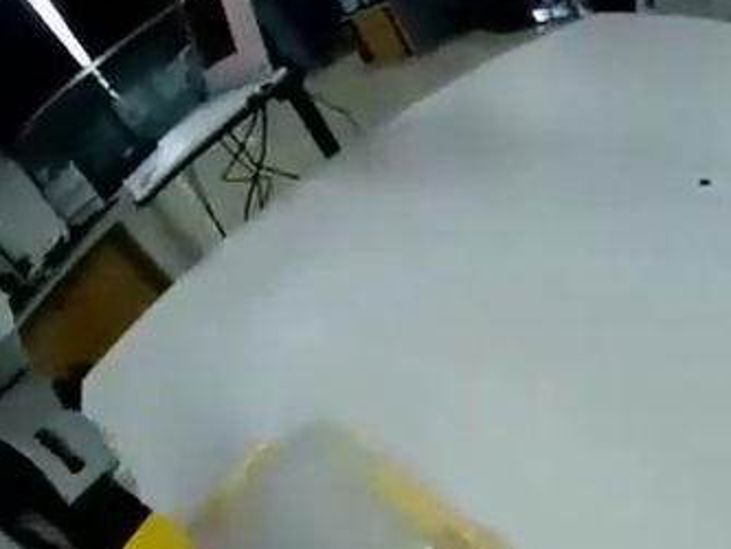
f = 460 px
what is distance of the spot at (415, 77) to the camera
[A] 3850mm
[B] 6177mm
[A]
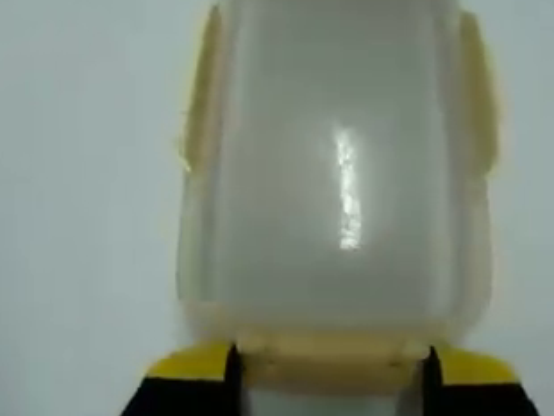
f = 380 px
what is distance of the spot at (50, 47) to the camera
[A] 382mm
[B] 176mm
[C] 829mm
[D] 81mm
[B]
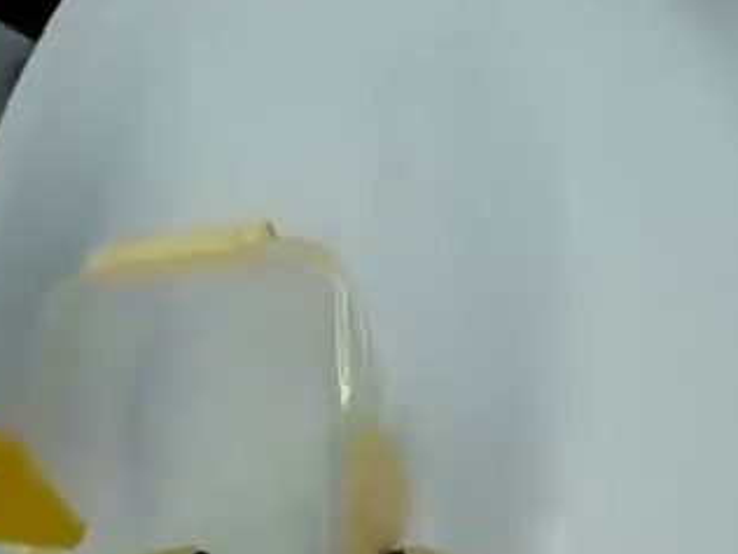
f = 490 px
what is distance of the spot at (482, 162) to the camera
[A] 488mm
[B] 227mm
[B]
